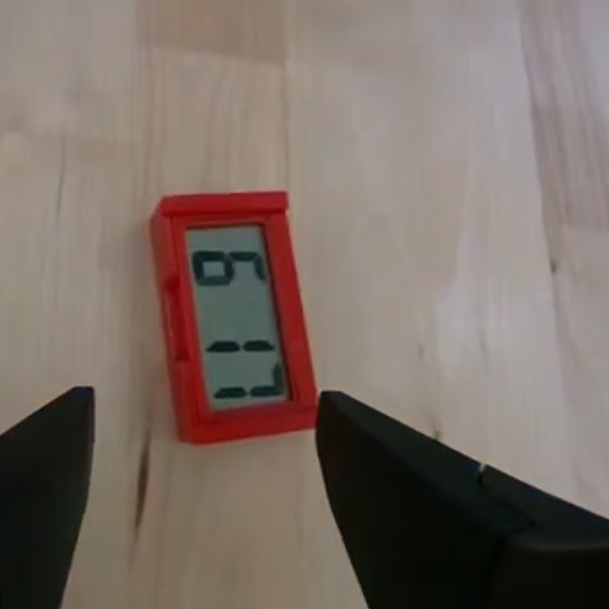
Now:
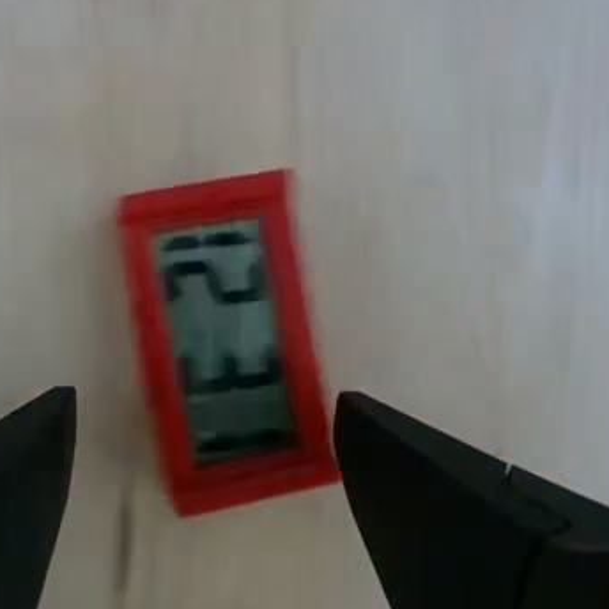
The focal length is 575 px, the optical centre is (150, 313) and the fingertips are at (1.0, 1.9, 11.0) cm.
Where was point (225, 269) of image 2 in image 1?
[238, 261]
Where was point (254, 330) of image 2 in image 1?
[257, 308]
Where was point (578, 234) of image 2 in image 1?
[488, 272]
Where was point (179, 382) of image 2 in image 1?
[200, 341]
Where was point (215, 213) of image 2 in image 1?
[232, 217]
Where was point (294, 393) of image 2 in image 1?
[286, 358]
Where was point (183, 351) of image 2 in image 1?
[203, 319]
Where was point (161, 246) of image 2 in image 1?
[191, 238]
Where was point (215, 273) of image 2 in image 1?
[230, 263]
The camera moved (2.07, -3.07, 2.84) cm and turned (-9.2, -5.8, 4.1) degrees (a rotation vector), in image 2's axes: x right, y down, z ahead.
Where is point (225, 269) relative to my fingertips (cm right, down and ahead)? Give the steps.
Same point in image 1: (238, 261)
Lens distortion: small
Without the rotation = (238, 261) rotated by (9.2, 5.8, -4.1) degrees = (295, 155)
Shift in y = 155 - 269 = -114 px
Pixels from centre = 155 - 313 = -158 px
Depth = (focal length * move down - pixels from centre * move ahead) / shift = (575 * (-3.07) - (-158) * 2.84) / (-114) = (-1765.25 - (-448.72)) / (-114) = -1316.53 / (-114) = 11.5 cm
Right of the camera = (x - centre x) * depth / focal length = (225 - 150) * 11.5 / 575 = 1.5 cm
Down from the camera = (y - centre y) * depth / focal length = (269 - 313) * 11.5 / 575 = -0.9 cm
Offset = (right, down, depth) - fingertips = (1.5, -0.9, 11.5) - (1.0, 1.9, 11.0) = (0.5, -2.8, 0.5) cm
Would the fingertips close on that exact spot? no
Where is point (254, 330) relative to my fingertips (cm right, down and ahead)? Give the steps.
Same point in image 1: (257, 308)
Lens distortion: small
Without the rotation = (257, 308) rotated by (9.2, 5.8, -4.1) degrees = (317, 203)
Shift in y = 203 - 330 = -127 px
Pixels from centre = 203 - 313 = -110 px
Depth = (focal length * move down - pixels from centre * move ahead) / shift = (575 * (-3.07) - (-110) * 2.84) / (-127) = (-1765.25 - (-312.4)) / (-127) = -1452.85 / (-127) = 11.4 cm
Right of the camera = (x - centre x) * depth / focal length = (254 - 150) * 11.4 / 575 = 2.1 cm
Down from the camera = (y - centre y) * depth / focal length = (330 - 313) * 11.4 / 575 = 0.3 cm
Offset = (right, down, depth) - fingertips = (2.1, 0.3, 11.4) - (1.0, 1.9, 11.0) = (1.1, -1.6, 0.4) cm
Would the fingertips close on that exact spot? maybe
